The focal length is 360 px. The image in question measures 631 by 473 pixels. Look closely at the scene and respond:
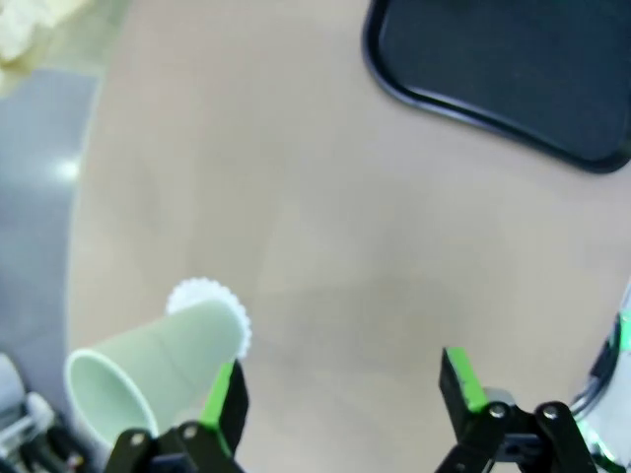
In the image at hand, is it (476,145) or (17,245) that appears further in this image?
(17,245)

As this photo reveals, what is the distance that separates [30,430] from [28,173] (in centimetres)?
170.1

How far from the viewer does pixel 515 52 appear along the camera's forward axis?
0.240m

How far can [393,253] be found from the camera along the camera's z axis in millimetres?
295

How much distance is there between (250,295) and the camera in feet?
1.092

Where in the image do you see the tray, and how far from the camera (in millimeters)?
(514,69), 243 millimeters

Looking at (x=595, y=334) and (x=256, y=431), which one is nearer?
(x=595, y=334)

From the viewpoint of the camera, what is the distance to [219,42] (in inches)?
11.90

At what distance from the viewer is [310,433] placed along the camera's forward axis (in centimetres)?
34.3

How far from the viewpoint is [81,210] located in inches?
14.79

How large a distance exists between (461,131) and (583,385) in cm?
27.4

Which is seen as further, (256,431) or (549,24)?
(256,431)

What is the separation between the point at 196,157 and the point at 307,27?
158 mm

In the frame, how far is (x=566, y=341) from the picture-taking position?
0.266m

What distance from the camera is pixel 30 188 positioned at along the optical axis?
1.336 m

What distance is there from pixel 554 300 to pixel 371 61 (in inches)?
10.13

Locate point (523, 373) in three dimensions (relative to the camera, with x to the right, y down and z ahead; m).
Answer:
(0.193, 0.123, 0.281)

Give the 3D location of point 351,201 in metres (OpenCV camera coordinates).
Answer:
(0.030, -0.033, 0.297)
